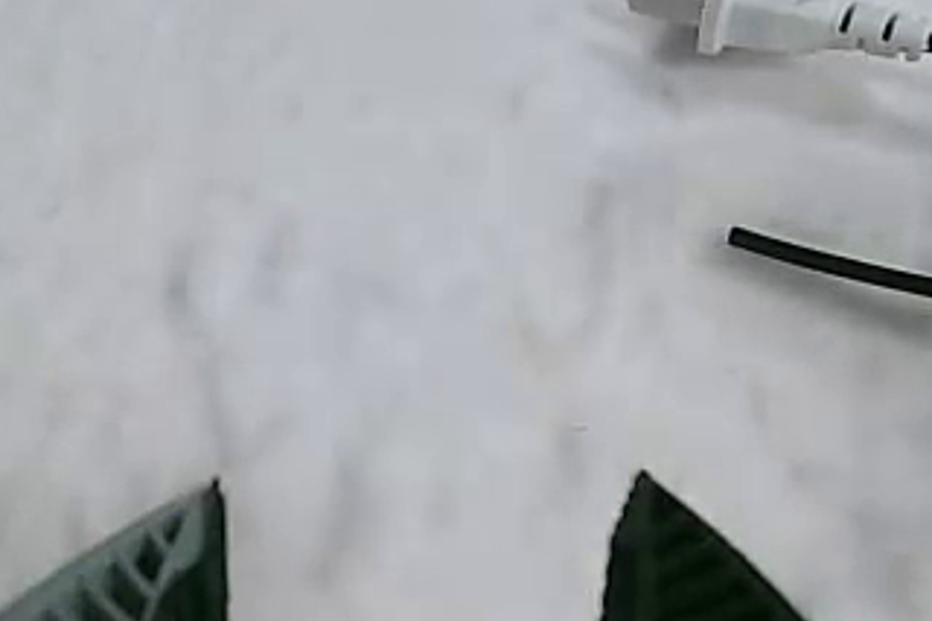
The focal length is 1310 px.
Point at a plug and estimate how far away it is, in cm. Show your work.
Position in the image: (758, 7)
Edge pixels: (630, 1), (875, 5)
Span in the image = sqrt((875 - 630)^2 + (5 - 1)^2) = 245 px
True span: about 4.3 cm
Depth = focal length * true span / span in the image = 1310 * 4.3 / 245 = 23.0 cm
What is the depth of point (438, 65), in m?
0.256
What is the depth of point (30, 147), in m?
0.255
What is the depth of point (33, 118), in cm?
25.8
